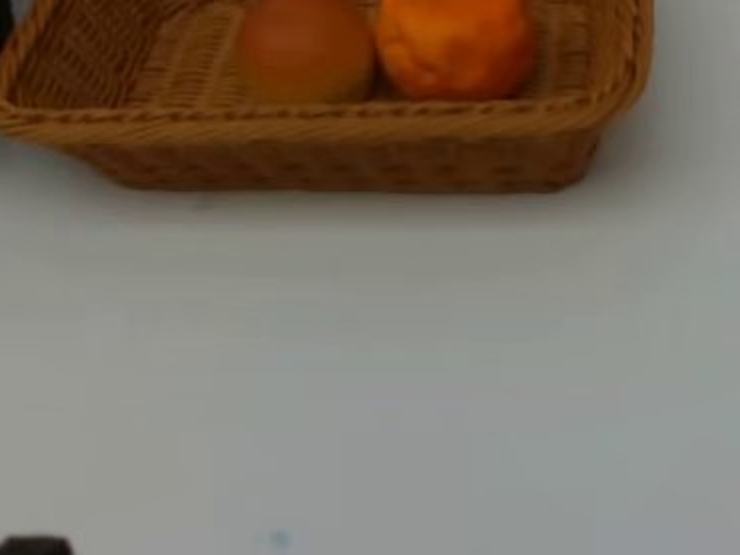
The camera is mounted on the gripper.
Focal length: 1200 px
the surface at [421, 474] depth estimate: 451 millimeters.
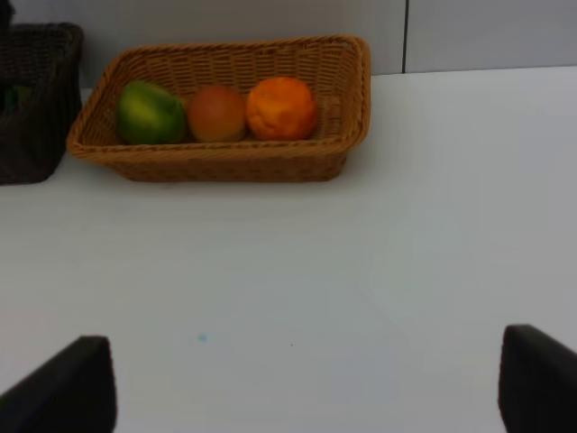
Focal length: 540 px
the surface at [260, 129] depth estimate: 546 millimeters.
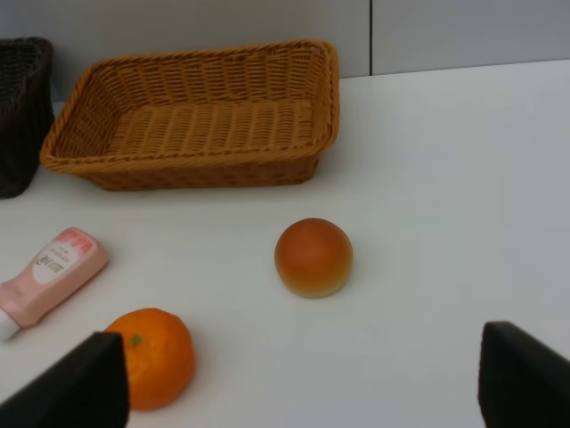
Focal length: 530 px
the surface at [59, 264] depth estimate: 475 millimeters.
